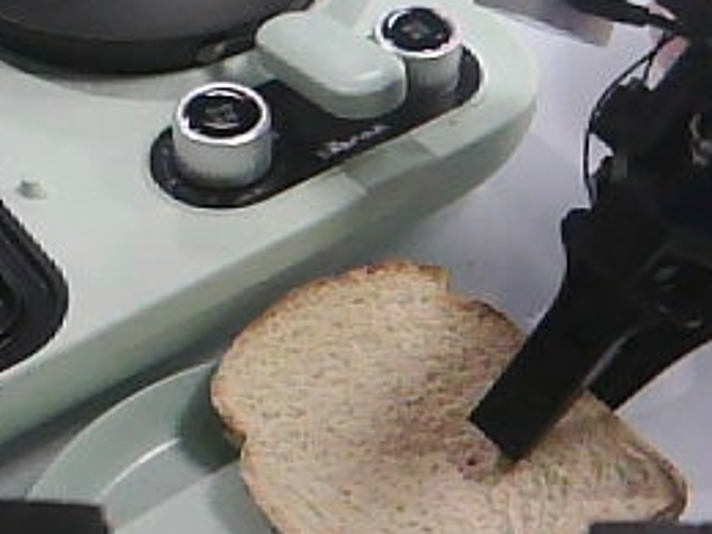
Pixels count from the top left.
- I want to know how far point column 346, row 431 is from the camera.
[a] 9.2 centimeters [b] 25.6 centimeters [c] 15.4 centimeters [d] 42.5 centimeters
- d
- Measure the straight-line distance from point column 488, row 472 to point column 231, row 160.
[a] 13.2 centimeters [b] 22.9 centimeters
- a
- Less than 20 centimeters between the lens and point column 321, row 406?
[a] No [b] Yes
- a
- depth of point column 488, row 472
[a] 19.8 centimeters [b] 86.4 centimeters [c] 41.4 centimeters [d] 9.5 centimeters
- c
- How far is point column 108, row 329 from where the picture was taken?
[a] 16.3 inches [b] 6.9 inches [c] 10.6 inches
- a
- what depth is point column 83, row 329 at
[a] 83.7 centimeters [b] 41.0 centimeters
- b
